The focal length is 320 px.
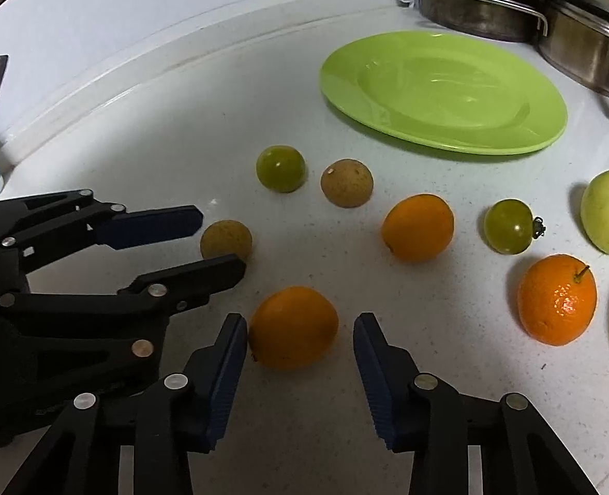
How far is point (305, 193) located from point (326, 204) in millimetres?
17

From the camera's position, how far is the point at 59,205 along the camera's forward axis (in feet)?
0.416

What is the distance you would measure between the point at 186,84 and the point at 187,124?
11.1 cm

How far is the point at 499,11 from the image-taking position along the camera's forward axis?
26.7 cm

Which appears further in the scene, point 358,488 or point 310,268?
point 310,268

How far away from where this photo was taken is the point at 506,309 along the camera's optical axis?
13.1 centimetres

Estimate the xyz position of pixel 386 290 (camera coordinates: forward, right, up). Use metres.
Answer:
(0.150, 0.040, -0.021)

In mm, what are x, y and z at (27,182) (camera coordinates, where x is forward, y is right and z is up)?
(307, -378, 84)

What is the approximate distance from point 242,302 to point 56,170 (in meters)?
0.329

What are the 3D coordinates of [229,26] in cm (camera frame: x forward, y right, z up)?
(37.1, -10.8, 31.7)

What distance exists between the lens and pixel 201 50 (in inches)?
15.14

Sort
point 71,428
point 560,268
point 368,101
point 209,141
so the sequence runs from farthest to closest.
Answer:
1. point 209,141
2. point 368,101
3. point 560,268
4. point 71,428

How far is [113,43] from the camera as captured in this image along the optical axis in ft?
1.077

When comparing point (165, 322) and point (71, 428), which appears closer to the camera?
point (71, 428)

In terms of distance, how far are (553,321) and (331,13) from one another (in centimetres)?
50.3

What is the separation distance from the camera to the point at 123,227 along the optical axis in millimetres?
140

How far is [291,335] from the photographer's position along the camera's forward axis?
116 mm

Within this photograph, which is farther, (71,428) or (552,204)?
(552,204)

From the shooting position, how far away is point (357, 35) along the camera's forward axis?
346mm

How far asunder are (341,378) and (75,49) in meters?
0.517

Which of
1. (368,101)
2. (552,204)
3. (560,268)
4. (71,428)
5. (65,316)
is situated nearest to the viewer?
(71,428)

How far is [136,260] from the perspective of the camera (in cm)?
18.9

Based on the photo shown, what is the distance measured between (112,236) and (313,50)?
318 mm
